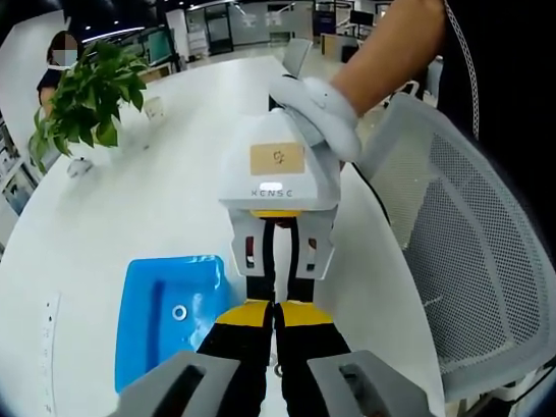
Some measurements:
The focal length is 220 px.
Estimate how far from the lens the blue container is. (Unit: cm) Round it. 23cm
